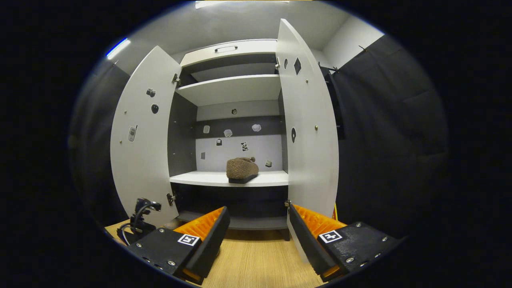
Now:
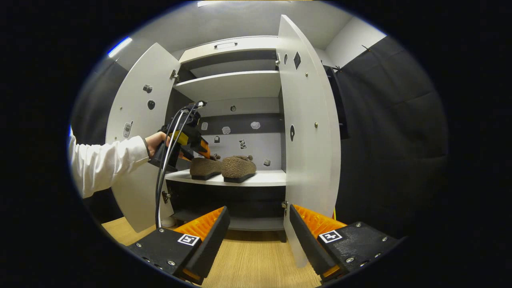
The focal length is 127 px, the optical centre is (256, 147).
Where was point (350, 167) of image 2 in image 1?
[349, 167]
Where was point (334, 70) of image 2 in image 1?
[331, 72]
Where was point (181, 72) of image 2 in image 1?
[182, 76]
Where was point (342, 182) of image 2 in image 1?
[342, 181]
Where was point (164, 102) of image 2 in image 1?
[167, 106]
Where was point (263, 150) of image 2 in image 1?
[264, 152]
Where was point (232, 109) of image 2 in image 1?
[233, 112]
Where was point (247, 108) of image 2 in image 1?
[247, 111]
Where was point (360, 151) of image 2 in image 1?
[359, 150]
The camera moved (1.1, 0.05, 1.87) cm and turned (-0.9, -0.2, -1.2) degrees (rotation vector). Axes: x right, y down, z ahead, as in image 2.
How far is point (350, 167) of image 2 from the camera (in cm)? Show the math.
Same point in image 1: (349, 167)
Lens distortion: too large to triangulate
Depth ≈ 78.4 cm
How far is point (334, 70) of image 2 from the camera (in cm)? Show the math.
Same point in image 1: (331, 72)
Lens distortion: too large to triangulate
Depth ≈ 89.9 cm
